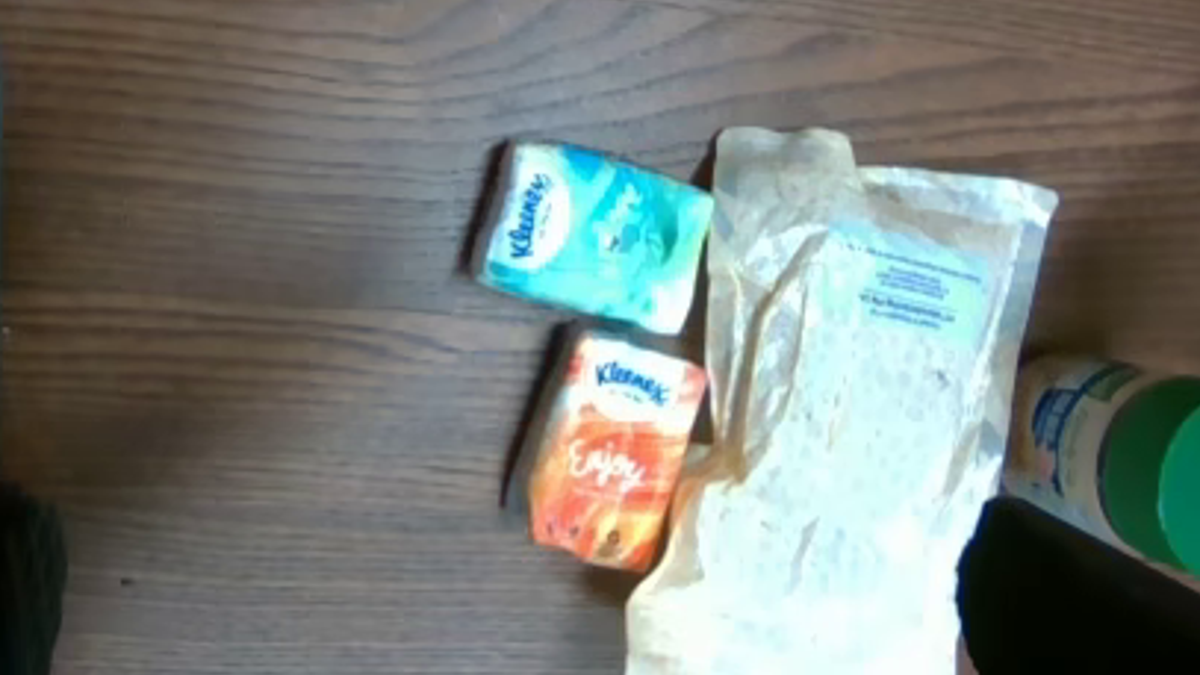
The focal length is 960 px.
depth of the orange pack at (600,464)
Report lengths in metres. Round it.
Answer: roughly 0.33 metres
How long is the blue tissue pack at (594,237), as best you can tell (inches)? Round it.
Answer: roughly 3 inches
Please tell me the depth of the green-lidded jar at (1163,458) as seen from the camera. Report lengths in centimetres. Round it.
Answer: roughly 31 centimetres
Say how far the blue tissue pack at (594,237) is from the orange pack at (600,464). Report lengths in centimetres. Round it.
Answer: roughly 8 centimetres
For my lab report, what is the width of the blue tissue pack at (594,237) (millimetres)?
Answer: roughly 53 millimetres
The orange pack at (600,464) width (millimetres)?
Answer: roughly 54 millimetres
